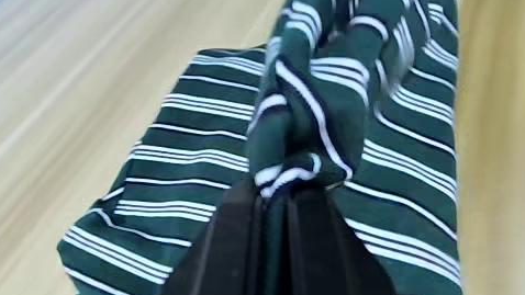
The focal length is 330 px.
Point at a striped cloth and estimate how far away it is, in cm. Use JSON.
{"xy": [342, 104], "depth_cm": 9.2}
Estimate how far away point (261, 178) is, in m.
0.08
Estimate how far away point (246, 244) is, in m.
0.06
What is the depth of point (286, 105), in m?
0.09
